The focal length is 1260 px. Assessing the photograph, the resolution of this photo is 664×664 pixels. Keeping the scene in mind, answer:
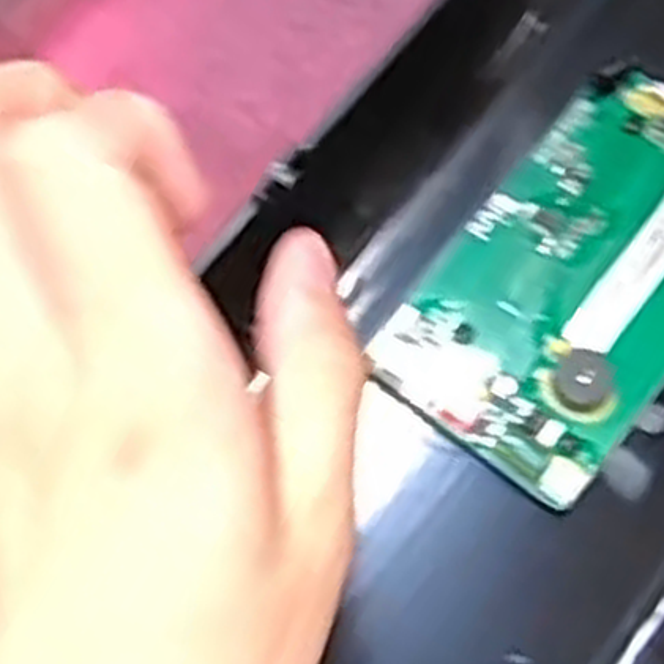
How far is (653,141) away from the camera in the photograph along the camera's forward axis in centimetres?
32.4

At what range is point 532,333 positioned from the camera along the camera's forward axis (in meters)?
0.30

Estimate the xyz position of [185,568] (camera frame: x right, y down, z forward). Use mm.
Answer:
(-23, 38, 198)

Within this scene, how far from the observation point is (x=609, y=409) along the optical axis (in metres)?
0.30

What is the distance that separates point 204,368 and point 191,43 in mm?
162

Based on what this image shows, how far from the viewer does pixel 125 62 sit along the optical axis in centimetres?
33.3

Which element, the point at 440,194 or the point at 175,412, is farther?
the point at 440,194

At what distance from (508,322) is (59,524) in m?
0.14

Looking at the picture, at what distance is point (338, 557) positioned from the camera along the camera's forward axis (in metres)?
0.22

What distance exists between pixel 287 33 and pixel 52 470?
0.18 metres

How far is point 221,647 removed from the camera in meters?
0.20

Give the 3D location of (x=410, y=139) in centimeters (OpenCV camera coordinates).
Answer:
(2.0, -4.8, 32.1)

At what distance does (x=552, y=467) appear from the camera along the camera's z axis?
28.8 cm

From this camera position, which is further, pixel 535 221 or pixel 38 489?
pixel 535 221

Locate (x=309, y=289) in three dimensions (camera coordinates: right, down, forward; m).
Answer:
(-0.004, -0.008, 0.229)

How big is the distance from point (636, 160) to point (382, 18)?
78 millimetres

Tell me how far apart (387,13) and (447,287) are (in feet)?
0.27

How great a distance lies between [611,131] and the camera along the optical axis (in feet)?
1.07

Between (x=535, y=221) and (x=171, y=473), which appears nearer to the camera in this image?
(x=171, y=473)

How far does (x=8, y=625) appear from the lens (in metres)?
0.20

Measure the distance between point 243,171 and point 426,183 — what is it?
0.154ft
